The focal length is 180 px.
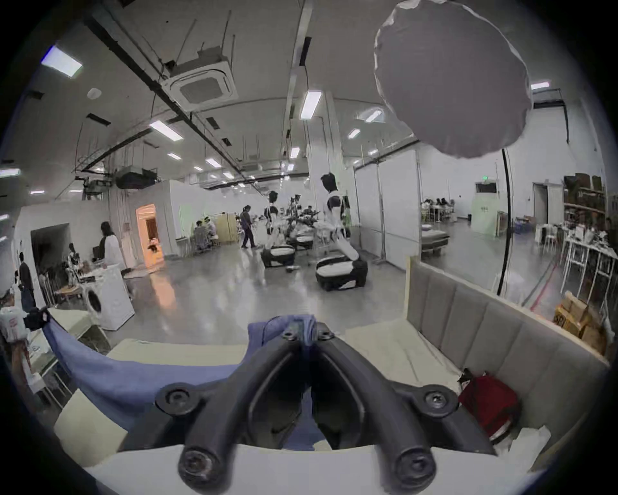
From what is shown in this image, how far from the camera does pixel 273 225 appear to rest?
11.799ft

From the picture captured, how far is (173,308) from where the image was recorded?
219.9 centimetres

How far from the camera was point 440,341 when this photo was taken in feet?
2.03

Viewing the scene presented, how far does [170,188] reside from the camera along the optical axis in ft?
17.21

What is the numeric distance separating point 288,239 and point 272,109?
5.05 metres

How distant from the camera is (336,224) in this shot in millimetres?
2231

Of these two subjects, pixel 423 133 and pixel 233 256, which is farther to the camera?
pixel 233 256

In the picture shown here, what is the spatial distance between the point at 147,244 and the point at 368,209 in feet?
27.94

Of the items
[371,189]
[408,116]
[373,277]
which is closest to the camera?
[408,116]

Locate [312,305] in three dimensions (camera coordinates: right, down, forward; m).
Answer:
(0.034, 0.697, 2.114)

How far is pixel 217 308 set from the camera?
7.291 feet

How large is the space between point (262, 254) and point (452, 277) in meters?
3.42

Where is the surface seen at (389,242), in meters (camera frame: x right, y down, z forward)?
(1.375, -0.082, 2.933)

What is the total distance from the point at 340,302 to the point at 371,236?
6.311 feet

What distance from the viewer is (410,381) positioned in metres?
0.52

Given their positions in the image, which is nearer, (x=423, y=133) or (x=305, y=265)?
(x=423, y=133)

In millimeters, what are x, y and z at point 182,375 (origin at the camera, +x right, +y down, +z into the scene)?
(-614, 622, 599)

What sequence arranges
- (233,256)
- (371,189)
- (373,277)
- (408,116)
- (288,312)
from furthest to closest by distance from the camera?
(233,256), (371,189), (373,277), (288,312), (408,116)

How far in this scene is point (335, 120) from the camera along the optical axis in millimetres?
5145

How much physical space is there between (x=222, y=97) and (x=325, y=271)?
3.31 m

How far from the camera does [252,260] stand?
4.54m

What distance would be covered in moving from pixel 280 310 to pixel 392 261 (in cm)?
201.9

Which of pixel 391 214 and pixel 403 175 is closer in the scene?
pixel 403 175
